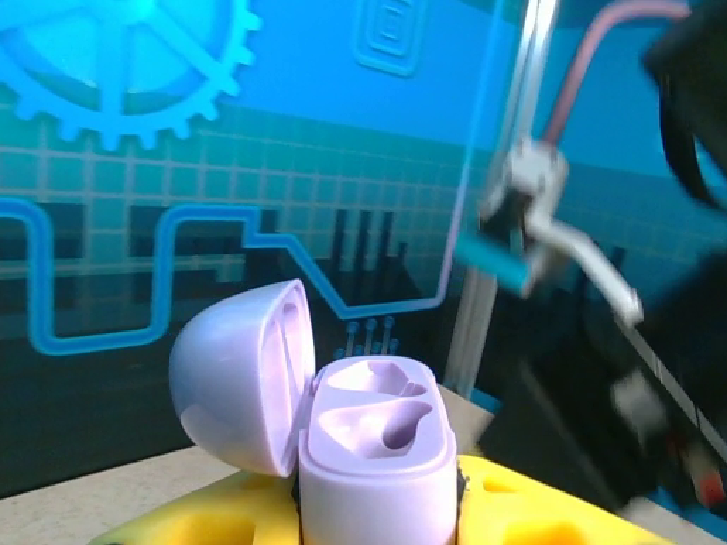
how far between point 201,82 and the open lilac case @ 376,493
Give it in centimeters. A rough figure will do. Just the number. 57
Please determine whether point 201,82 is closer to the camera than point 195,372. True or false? false
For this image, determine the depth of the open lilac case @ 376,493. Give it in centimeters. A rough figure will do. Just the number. 6
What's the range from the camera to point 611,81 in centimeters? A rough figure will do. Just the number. 79
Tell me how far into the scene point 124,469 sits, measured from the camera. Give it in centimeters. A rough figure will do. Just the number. 60
